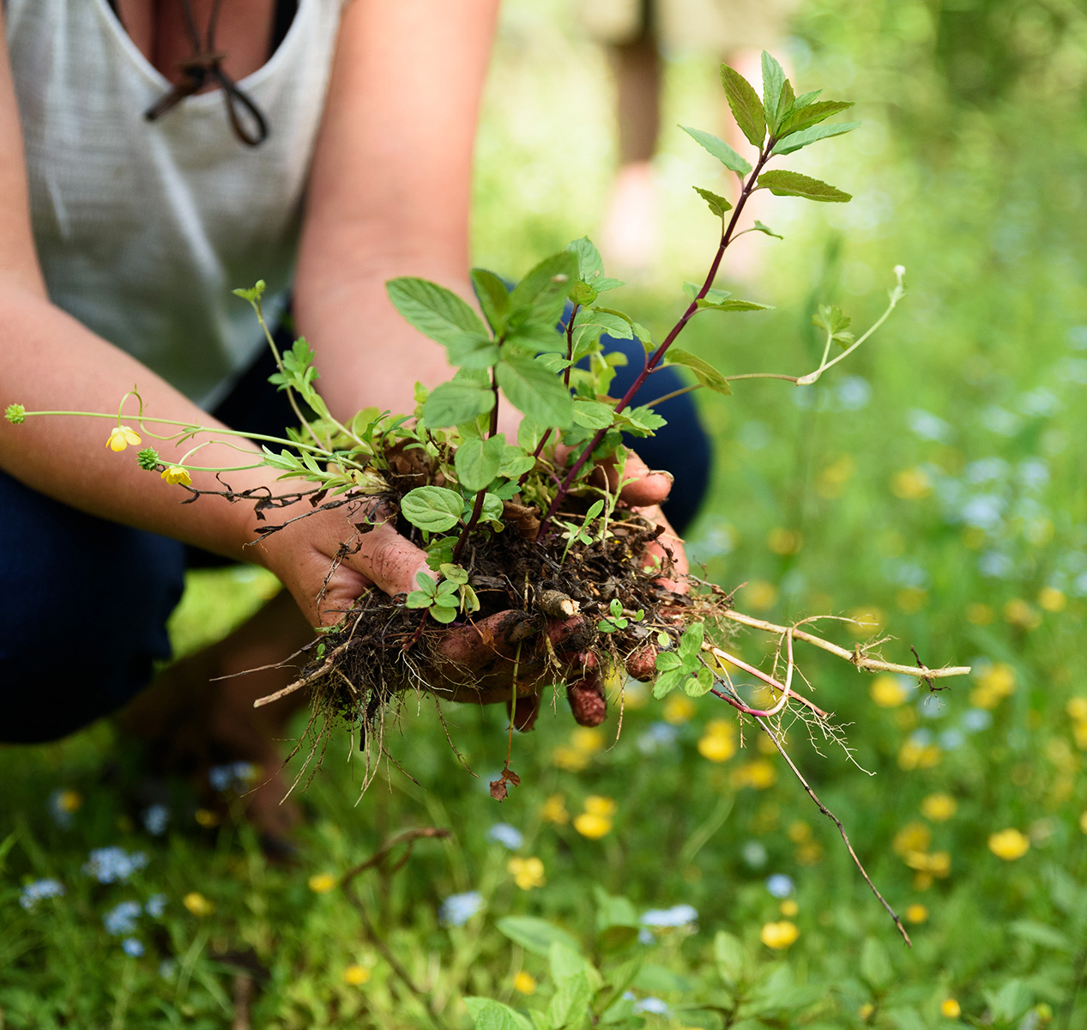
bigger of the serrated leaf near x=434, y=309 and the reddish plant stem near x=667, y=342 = The reddish plant stem.
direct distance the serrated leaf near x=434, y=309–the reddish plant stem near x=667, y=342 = 12 cm.
